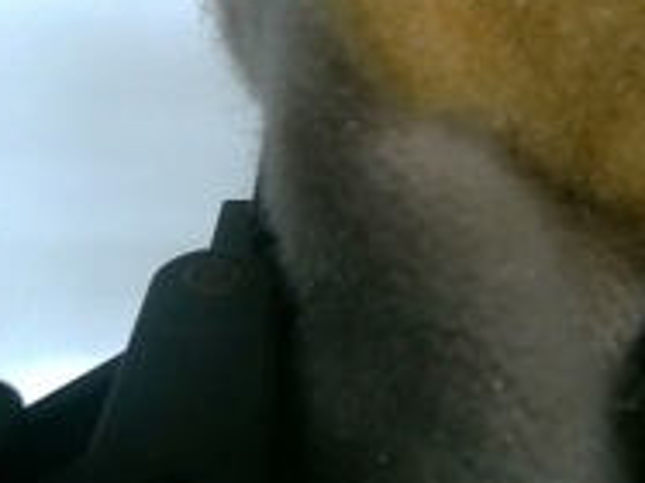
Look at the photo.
> Tell me the distance from the camera to the spot at [191, 401]. In cm, please.
6.4
> 5 cm — is the plush toy at [557, 74] closer than that to the camera?
no
> Depth of the spot at [529, 143] from the viewer, in cm?
6.7
> If I drew a straight line from the spot at [639, 319] to the plush toy at [557, 74], how long would it be, in cm?
2.4
> How distant is the spot at [322, 139] from the spot at [563, 225], in cm?
2.4
